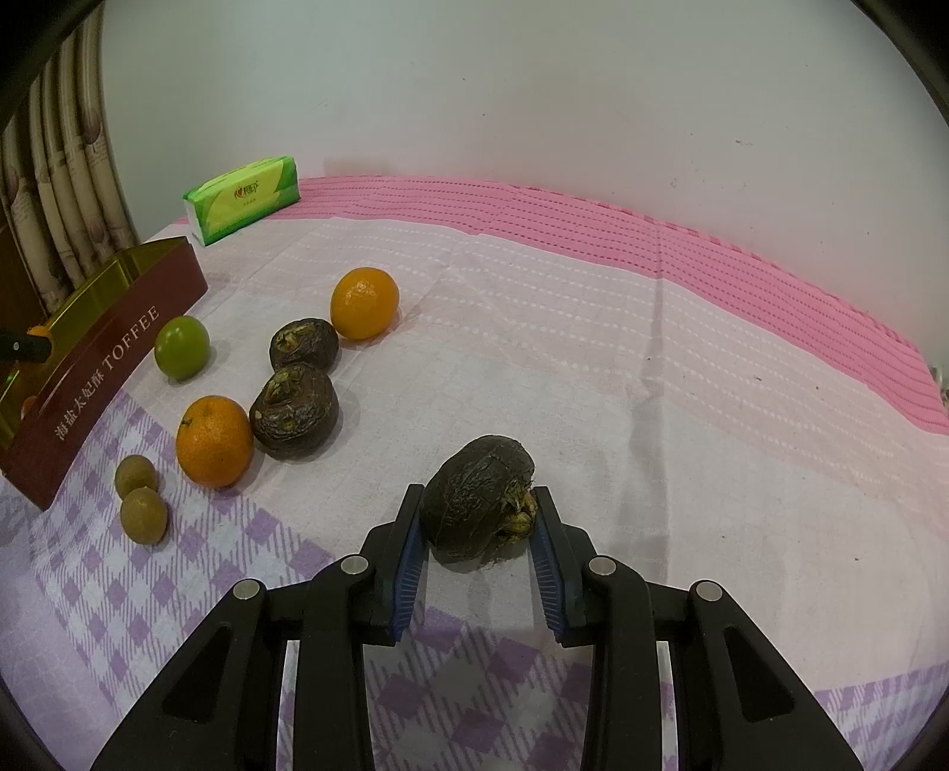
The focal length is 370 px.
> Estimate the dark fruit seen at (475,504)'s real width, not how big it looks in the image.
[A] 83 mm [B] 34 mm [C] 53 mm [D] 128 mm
B
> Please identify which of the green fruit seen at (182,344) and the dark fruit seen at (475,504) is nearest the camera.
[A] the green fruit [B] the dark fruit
B
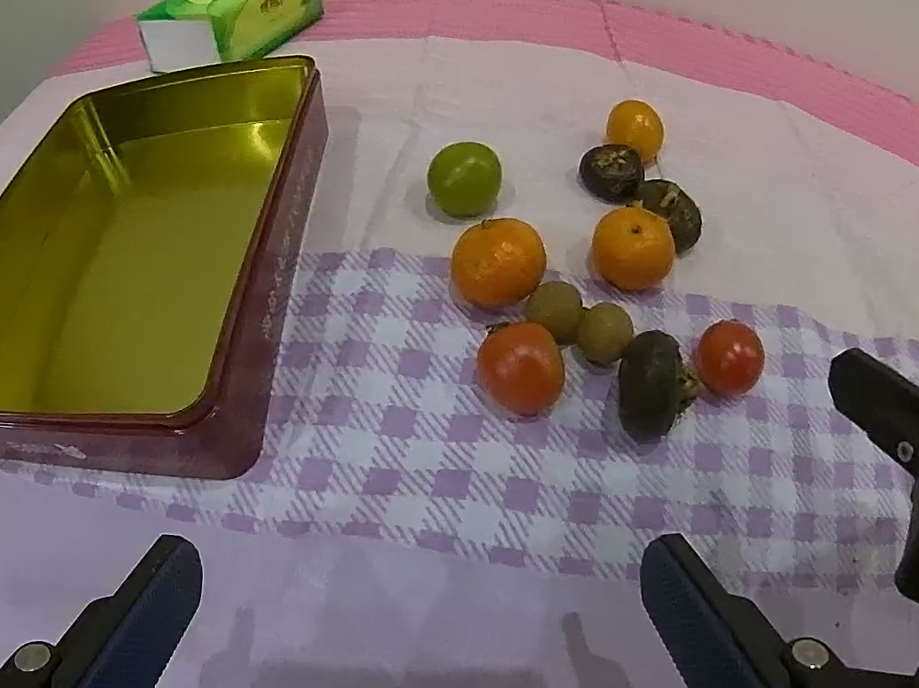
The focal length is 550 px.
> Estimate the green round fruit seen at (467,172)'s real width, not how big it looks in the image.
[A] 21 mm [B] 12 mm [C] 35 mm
C
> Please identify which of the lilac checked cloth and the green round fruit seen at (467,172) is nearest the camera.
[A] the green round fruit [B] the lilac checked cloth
B
